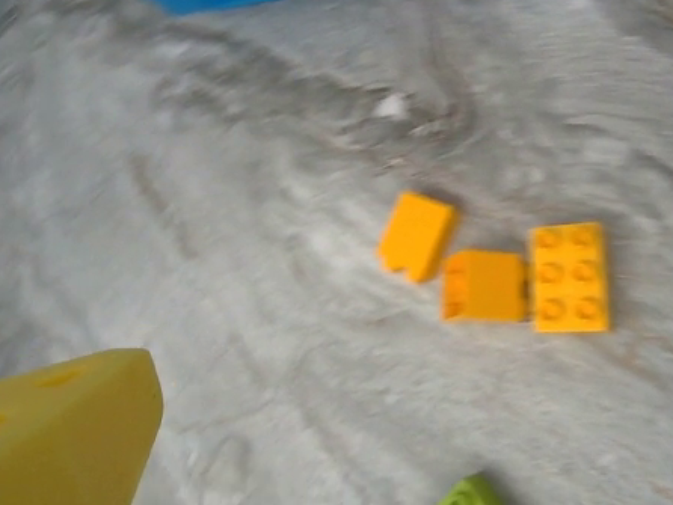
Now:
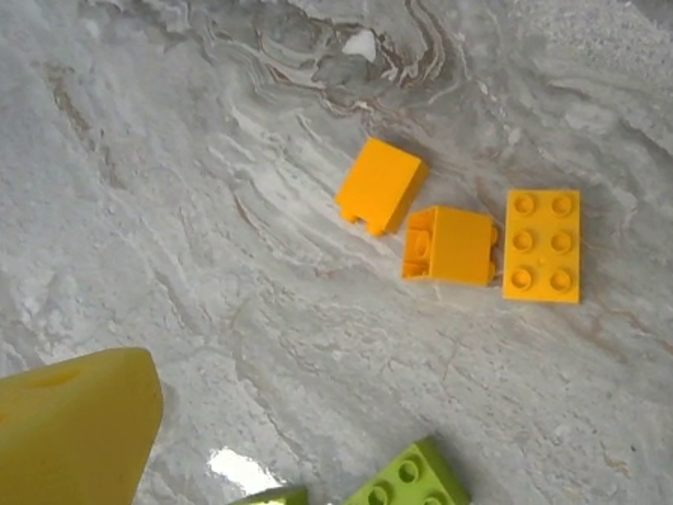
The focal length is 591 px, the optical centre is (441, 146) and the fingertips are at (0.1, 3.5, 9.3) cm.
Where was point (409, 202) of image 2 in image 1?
[445, 248]
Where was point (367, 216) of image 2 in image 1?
[407, 265]
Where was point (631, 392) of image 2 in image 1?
[671, 417]
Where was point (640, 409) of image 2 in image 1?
out of view
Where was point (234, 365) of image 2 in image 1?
[301, 415]
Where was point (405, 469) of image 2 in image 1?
[456, 504]
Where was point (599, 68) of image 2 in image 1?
[611, 102]
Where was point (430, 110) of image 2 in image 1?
[458, 160]
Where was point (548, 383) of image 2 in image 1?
[589, 413]
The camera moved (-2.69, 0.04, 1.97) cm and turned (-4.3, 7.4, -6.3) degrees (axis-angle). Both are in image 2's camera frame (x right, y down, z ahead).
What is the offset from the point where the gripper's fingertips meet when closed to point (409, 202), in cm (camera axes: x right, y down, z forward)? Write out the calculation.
Same point in image 1: (445, 248)
Lens distortion: small
Without the rotation = (445, 248) rotated by (4.3, -7.4, 6.3) degrees = (360, 199)
Parallax in x = 360 - 409 = -49 px
Pixels from centre = 360 - 441 = -81 px
Depth = (focal length * move right - pixels from centre * move ahead) / parallax = (591 * (-2.69) - (-81) * 1.97) / (-49) = (-1589.79 - (-159.57)) / (-49) = -1430.22 / (-49) = 29.2 cm
Right of the camera = (x - centre x) * depth / focal length = (409 - 441) * 29.2 / 591 = -1.6 cm
Down from the camera = (y - centre y) * depth / focal length = (202 - 146) * 29.2 / 591 = 2.8 cm
Offset = (right, down, depth) - fingertips = (-1.6, 2.8, 29.2) - (0.1, 3.5, 9.3) = (-1.7, -0.7, 19.9) cm
Between the fingers? no
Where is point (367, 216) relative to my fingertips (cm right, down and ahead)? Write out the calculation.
Same point in image 1: (407, 265)
Lens distortion: small
Without the rotation = (407, 265) rotated by (4.3, -7.4, 6.3) degrees = (320, 212)
Parallax in x = 320 - 367 = -47 px
Pixels from centre = 320 - 441 = -121 px
Depth = (focal length * move right - pixels from centre * move ahead) / parallax = (591 * (-2.69) - (-121) * 1.97) / (-47) = (-1589.79 - (-238.37)) / (-47) = -1351.42 / (-47) = 28.8 cm
Right of the camera = (x - centre x) * depth / focal length = (367 - 441) * 28.8 / 591 = -3.6 cm
Down from the camera = (y - centre y) * depth / focal length = (216 - 146) * 28.8 / 591 = 3.4 cm
Offset = (right, down, depth) - fingertips = (-3.6, 3.4, 28.8) - (0.1, 3.5, 9.3) = (-3.7, -0.1, 19.5) cm
Between the fingers? no
